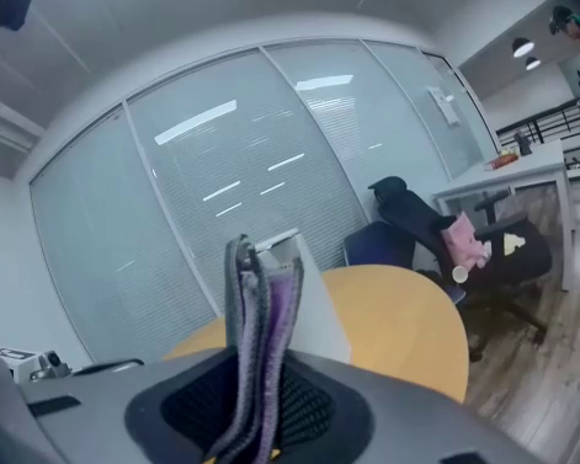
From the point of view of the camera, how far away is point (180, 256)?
35.75 inches

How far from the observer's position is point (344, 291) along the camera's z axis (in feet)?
1.97

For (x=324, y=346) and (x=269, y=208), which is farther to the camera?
(x=269, y=208)

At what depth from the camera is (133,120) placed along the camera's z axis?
2.975ft

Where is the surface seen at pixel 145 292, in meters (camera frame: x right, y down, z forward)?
(-0.819, 0.334, 0.832)

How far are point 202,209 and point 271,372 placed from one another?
1.03m

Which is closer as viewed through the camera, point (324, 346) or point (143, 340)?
point (324, 346)

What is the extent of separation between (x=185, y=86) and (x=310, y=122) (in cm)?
90.3

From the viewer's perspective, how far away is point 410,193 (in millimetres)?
1202

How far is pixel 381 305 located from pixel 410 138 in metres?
1.58

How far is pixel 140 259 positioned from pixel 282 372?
114.2 centimetres

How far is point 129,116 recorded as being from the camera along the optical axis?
0.90 meters

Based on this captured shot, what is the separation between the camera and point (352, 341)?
34.1 centimetres

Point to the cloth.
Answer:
(257,334)

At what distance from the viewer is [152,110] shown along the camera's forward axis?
0.94m

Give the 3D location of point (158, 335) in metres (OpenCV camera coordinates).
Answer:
(-0.764, 0.604, 0.819)

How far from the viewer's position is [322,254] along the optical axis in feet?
3.66
